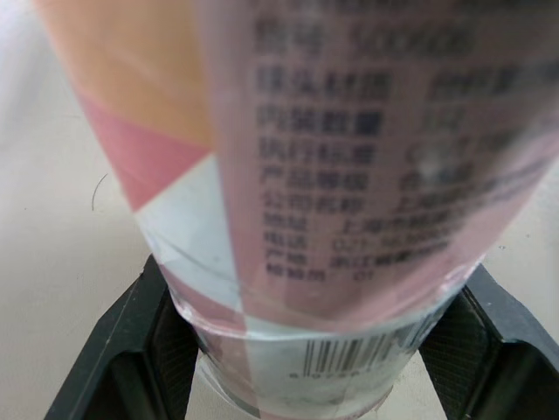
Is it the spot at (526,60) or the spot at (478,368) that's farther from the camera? the spot at (478,368)
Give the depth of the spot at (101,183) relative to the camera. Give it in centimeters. 12.8 centimetres
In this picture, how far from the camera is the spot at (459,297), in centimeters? 6.4 centimetres
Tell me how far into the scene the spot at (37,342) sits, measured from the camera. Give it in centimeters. 10.6 centimetres
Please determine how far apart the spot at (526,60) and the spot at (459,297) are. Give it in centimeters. 4.2 centimetres
